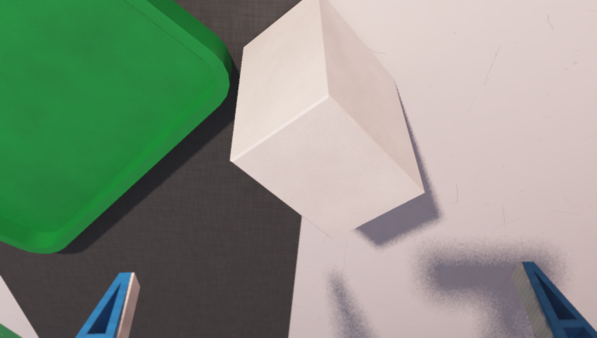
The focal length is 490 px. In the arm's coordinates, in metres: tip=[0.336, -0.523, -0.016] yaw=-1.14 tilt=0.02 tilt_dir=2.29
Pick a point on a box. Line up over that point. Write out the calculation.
Box: at (322, 122)
Where the gripper would land: (317, 121)
Error right in the image: about 0.002 m
Error up in the image: about 0.000 m
Image right, in the arm's axes = (cos(yaw), sin(yaw)) = (cos(-1.14), sin(-1.14)) = (0.418, -0.909)
Image up, in the arm's axes = (-sin(yaw), cos(yaw)) = (0.909, 0.418)
Move = error right * image right + error up * image up = 0.002 * (0.418, -0.909) + 0.000 * (0.909, 0.418) = (0.001, -0.002) m
Target = tip + move = (0.336, -0.523) + (0.001, -0.002) = (0.337, -0.525) m
Distance to move = sqrt(0.001^2 + (-0.002)^2) = 0.002 m
Lined up to begin with (within 0.02 m)? 0.002 < 0.02, so yes
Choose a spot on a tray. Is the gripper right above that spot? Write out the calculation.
Tray: at (94, 105)
Where the gripper would land: (317, 121)
Error right in the image: about -0.121 m
Error up in the image: about -0.055 m (as if seen from straight overhead; perspective puts the point's pixel above the landing spot)
Image right, in the arm's axes = (cos(yaw), sin(yaw)) = (cos(-1.14), sin(-1.14)) = (0.418, -0.909)
Image up, in the arm's axes = (-sin(yaw), cos(yaw)) = (0.909, 0.418)
Move = error right * image right + error up * image up = -0.121 * (0.418, -0.909) + (-0.055) * (0.909, 0.418) = (-0.101, 0.087) m
Target = tip + move = (0.336, -0.523) + (-0.101, 0.087) = (0.235, -0.436) m
Distance to move = sqrt((-0.101)^2 + 0.087^2) = 0.133 m
Lined up (within 0.02 m)? 0.133 >= 0.02, so no
